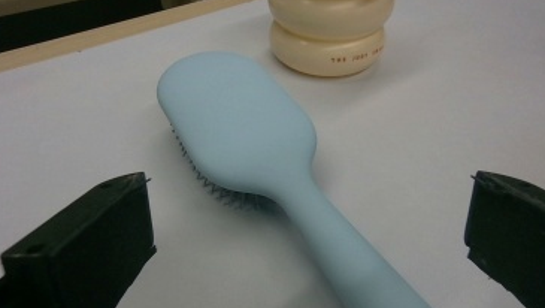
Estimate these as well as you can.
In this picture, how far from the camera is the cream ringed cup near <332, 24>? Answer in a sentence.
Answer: I'd estimate 0.238 m.
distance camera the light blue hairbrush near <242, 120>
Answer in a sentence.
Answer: Its depth is about 0.178 m.
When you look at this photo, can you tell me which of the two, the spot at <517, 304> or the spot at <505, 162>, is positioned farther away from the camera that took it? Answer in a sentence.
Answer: The more distant is the spot at <505, 162>.
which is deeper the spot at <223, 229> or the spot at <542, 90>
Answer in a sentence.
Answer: The spot at <542, 90>, it's more distant.
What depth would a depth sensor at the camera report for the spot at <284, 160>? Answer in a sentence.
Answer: I'd estimate 0.165 m.
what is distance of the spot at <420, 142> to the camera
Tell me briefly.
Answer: Roughly 0.222 m from the viewpoint.
